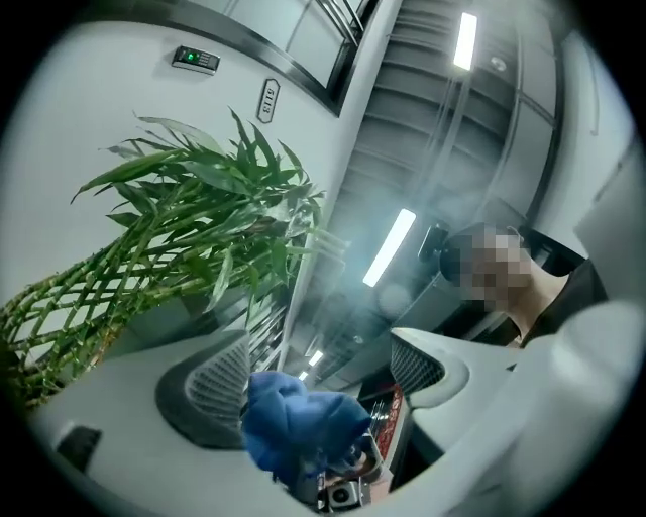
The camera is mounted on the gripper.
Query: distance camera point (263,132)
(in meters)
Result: 0.70
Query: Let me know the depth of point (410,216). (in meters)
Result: 1.64
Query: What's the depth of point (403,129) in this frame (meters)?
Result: 1.48
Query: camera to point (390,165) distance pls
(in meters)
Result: 1.75
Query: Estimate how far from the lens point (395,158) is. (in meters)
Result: 1.68
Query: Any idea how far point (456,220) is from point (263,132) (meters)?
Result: 2.31
